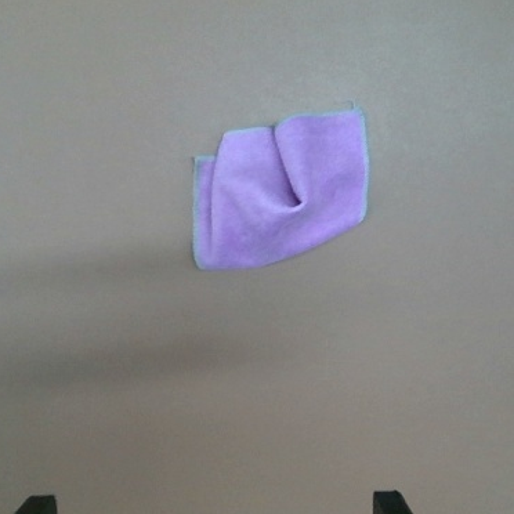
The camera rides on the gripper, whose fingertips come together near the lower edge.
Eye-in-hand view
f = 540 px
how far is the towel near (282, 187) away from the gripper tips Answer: The towel near (282, 187) sits 40.1cm from the gripper's fingertips.
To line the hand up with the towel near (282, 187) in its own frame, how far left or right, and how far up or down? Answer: The in-plane displacement from the gripper axis to the towel near (282, 187) amounts to 4.3cm right and 13.3cm up.
